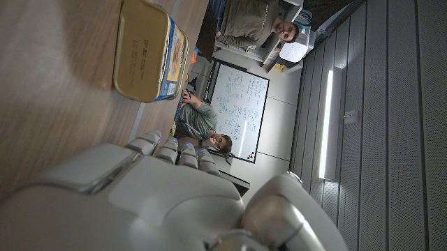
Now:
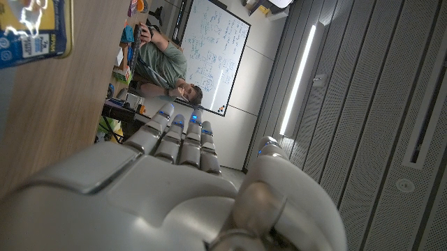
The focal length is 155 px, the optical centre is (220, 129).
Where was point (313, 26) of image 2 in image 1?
[330, 71]
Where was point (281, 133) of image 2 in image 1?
[321, 176]
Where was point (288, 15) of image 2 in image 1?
[303, 67]
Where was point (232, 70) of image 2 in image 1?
[257, 118]
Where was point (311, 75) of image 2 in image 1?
[340, 114]
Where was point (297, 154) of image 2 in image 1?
[346, 200]
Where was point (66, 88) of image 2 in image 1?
[154, 127]
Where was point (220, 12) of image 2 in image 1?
[241, 74]
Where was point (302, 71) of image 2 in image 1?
[329, 111]
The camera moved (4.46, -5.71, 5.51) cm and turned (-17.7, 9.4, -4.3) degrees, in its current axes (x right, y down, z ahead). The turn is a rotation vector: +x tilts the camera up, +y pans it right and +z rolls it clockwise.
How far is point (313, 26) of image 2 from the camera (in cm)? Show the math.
Same point in image 1: (330, 71)
Lens distortion: small, but non-square pixels can throw off triangulation
Estimated depth ≈ 168.9 cm
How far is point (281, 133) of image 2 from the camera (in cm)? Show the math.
Same point in image 1: (321, 176)
Lens distortion: small
With the camera's turn undone = (321, 176) rotated by (17.7, -9.4, 4.3) degrees = (283, 131)
Shift in x = 283 - 281 = 2 px, too small to triangulate
Estimated depth ≈ 176.7 cm
